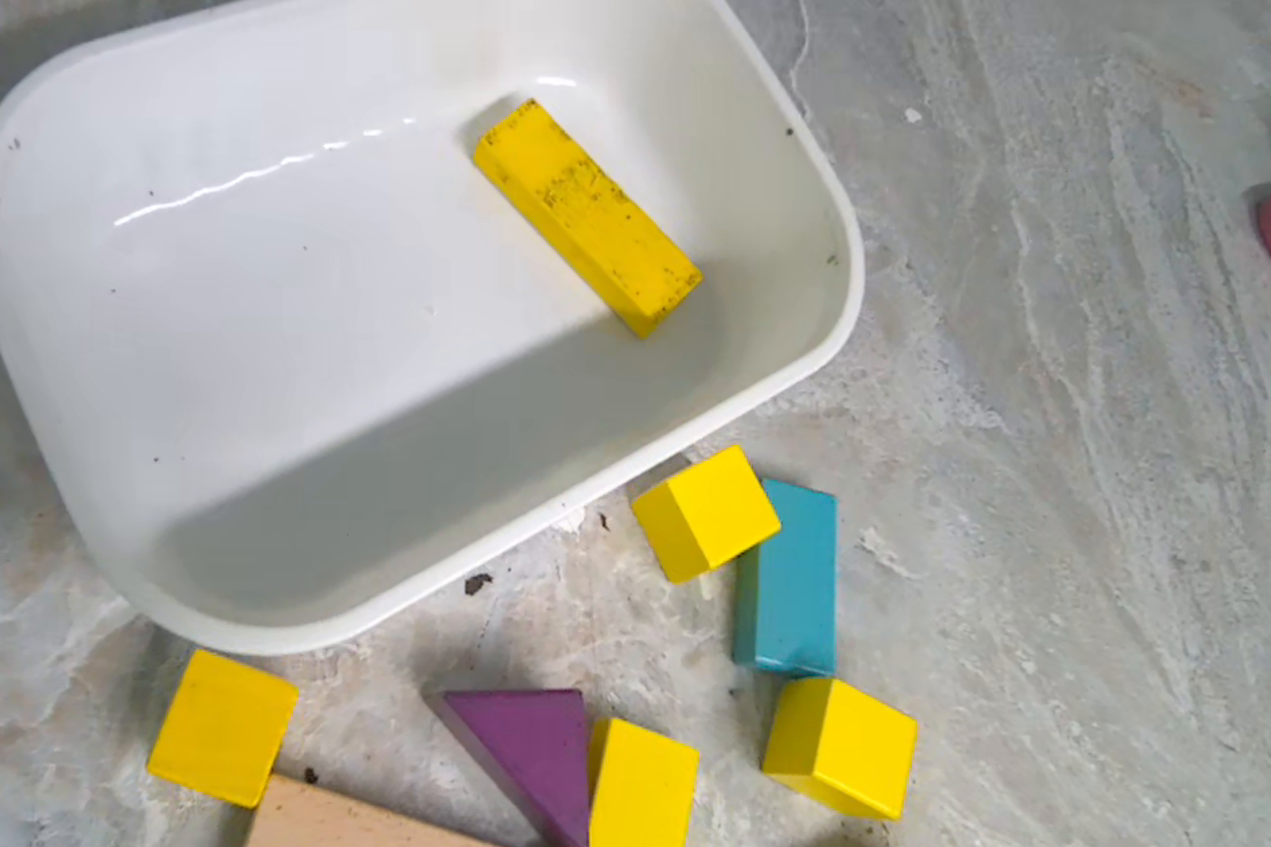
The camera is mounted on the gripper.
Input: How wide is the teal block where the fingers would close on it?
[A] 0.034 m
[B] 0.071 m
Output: [A] 0.034 m
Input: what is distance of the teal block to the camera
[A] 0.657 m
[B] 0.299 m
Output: [B] 0.299 m
